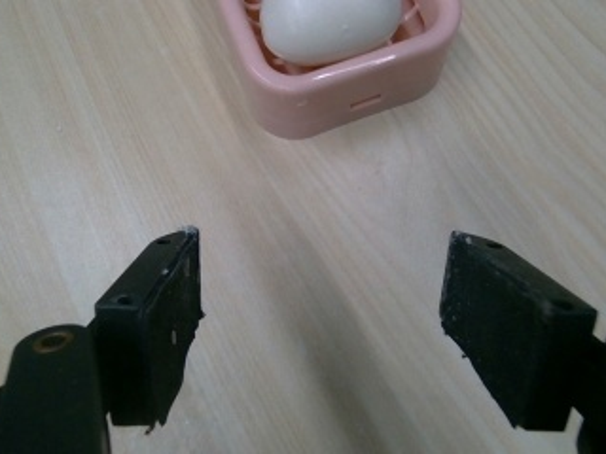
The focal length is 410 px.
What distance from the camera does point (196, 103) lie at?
179mm

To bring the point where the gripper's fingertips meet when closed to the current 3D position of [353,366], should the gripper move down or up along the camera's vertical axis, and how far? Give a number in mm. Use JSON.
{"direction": "down", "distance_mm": 43}

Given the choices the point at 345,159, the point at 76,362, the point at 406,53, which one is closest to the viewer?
the point at 76,362

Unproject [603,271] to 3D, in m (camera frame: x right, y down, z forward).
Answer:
(0.114, 0.017, 0.162)

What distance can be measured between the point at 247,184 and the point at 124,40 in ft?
0.307

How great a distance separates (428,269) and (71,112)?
0.550ft

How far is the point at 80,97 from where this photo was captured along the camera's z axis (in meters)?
0.180

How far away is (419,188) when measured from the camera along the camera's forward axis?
0.170 metres

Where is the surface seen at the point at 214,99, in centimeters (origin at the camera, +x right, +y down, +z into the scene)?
(-3.9, -5.6, 17.9)

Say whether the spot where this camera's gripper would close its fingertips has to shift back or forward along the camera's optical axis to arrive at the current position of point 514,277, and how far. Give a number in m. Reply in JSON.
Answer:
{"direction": "back", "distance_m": 0.034}

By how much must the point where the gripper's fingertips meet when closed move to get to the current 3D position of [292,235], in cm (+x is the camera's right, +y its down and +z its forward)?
(-0.7, -0.5, 5.2)

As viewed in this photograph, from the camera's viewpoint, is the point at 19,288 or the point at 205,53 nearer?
the point at 19,288

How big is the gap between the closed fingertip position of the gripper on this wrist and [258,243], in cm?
5.6

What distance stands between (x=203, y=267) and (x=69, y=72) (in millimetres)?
113

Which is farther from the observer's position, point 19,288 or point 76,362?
point 19,288

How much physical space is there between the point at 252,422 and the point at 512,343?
10.4 centimetres

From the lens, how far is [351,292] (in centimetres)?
16.0

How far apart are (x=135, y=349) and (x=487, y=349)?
2.67 inches

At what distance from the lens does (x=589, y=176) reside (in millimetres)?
172

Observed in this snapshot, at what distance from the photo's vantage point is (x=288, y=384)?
0.152 metres

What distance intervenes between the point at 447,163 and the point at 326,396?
0.104m

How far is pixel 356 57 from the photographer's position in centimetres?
14.7

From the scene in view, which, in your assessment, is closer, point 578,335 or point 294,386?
point 578,335

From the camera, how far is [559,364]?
0.232 ft

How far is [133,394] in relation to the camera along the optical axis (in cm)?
6.9

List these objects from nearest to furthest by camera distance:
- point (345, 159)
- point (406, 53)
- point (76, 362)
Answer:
point (76, 362), point (406, 53), point (345, 159)

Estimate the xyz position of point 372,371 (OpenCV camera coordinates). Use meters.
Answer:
(0.025, 0.054, 0.153)
